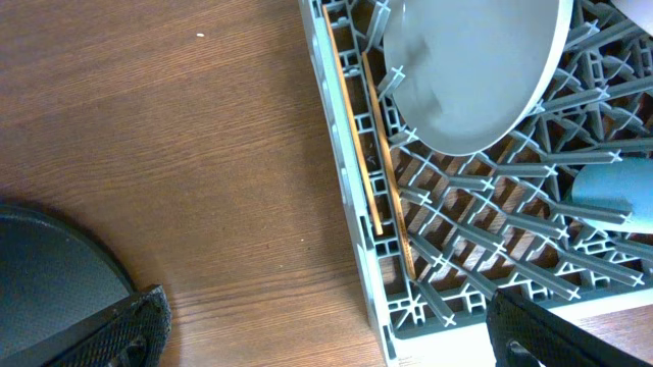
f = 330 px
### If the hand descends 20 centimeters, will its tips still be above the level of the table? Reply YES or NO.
YES.

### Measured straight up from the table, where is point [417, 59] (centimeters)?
5.4 centimeters.

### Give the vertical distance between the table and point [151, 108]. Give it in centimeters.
0.0 centimeters.

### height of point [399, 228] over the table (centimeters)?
2.4 centimeters.

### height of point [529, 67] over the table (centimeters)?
17.3 centimeters.

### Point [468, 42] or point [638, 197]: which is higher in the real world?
Point [468, 42].

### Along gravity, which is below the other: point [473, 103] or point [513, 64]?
Point [473, 103].

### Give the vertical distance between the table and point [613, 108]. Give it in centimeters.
2.3 centimeters.

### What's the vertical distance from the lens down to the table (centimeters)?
37.1 centimeters.

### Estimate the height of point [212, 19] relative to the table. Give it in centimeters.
0.0 centimeters.

